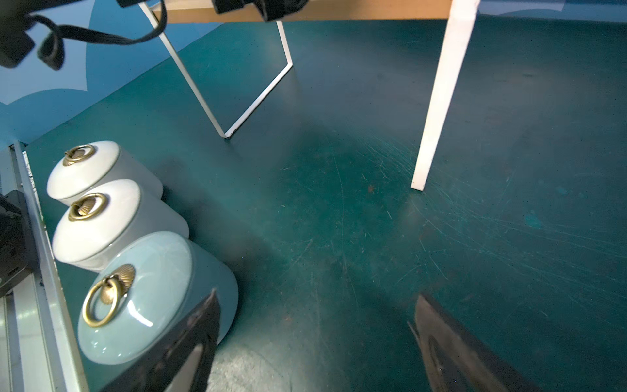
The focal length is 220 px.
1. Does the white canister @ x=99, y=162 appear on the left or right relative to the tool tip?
left
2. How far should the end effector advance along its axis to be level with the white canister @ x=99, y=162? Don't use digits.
one hundred fifty-five millimetres
